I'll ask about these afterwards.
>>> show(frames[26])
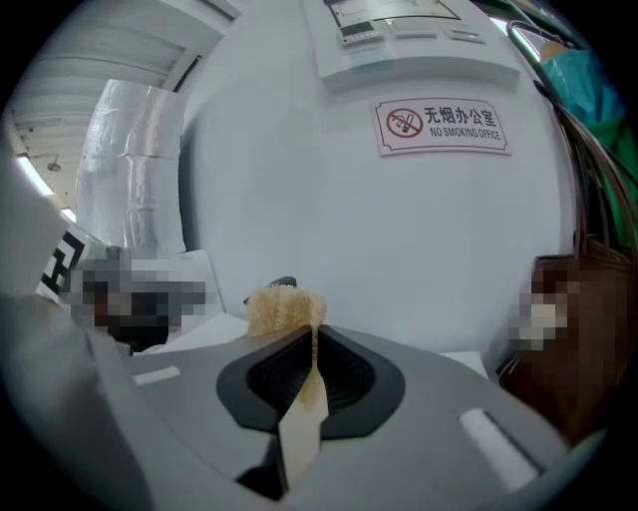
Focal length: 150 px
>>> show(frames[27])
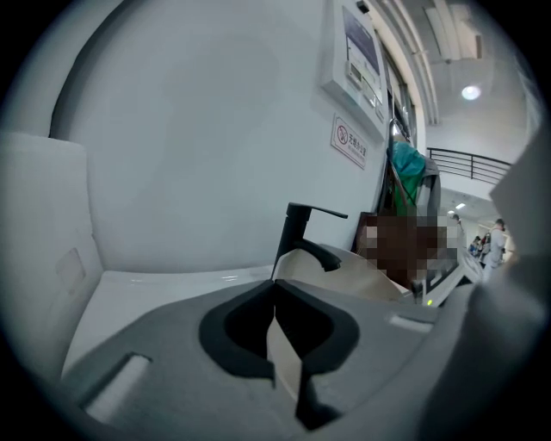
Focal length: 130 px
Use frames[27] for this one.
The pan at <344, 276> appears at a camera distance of 10.5 inches.
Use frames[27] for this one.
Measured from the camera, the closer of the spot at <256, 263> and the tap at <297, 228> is the tap at <297, 228>.
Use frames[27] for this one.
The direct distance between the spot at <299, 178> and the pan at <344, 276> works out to 10.5 inches.
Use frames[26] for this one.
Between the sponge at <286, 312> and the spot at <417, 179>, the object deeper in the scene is the spot at <417, 179>.
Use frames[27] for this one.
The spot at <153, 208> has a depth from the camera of 7.3 inches.
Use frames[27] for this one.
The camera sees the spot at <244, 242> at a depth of 11.7 inches.
